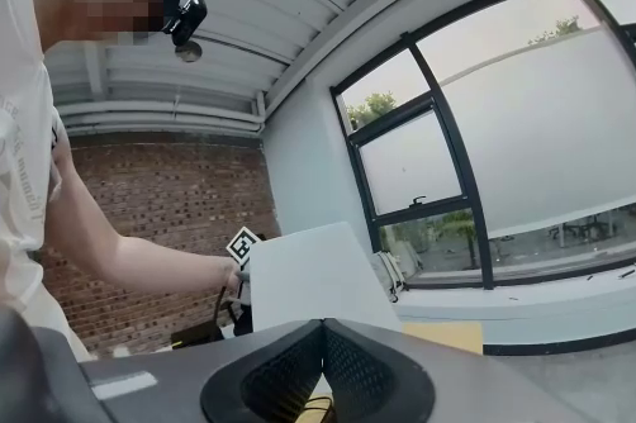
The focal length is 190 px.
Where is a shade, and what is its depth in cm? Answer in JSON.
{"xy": [307, 275], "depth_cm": 21.1}
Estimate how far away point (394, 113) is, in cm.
143.1
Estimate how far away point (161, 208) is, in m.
1.542
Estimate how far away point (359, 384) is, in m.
0.075
